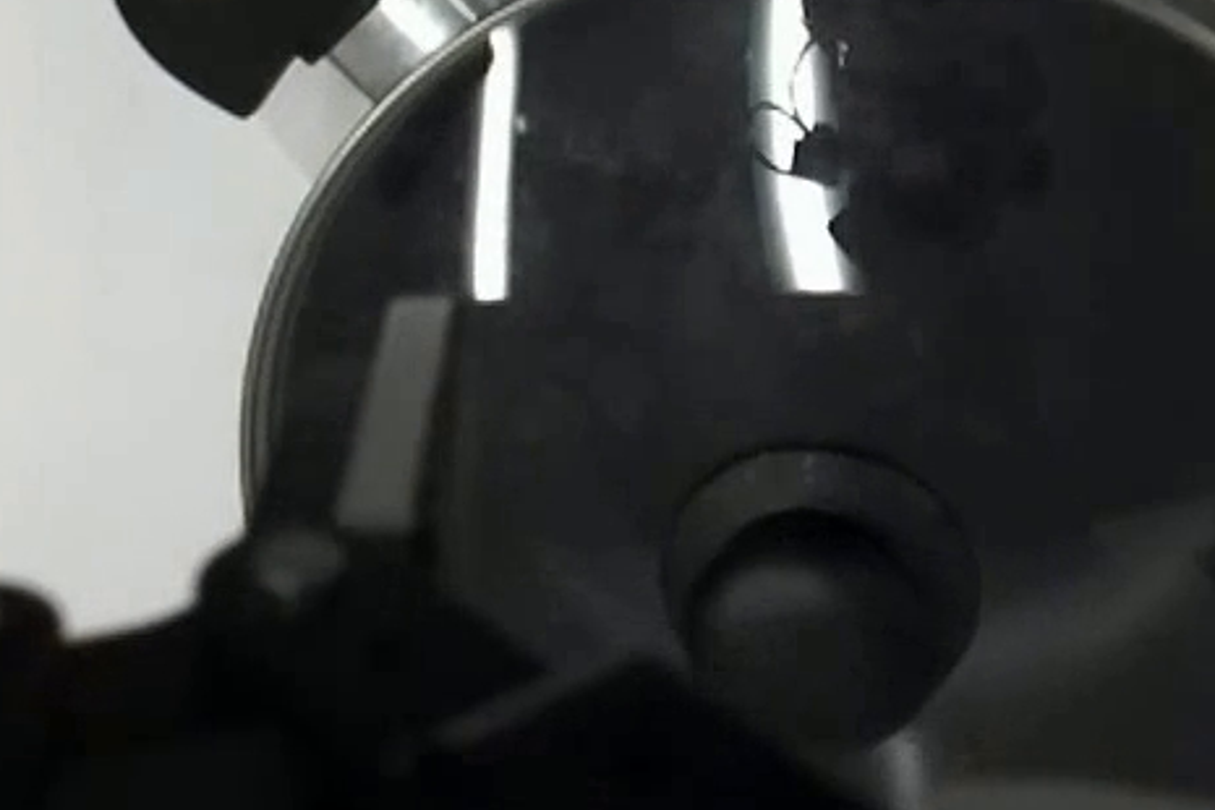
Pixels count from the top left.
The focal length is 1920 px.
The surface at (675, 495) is 12.5 cm above the tabletop.
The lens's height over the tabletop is 45.9 cm.
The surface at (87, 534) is 0.0 cm above the tabletop.
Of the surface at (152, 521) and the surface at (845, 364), the surface at (152, 521) is lower.
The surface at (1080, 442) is 11.9 cm above the tabletop.
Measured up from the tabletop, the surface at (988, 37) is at 11.1 cm.
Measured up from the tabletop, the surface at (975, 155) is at 11.3 cm.
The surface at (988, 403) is 12.1 cm above the tabletop.
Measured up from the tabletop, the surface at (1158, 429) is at 11.6 cm.
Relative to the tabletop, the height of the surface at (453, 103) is 10.8 cm.
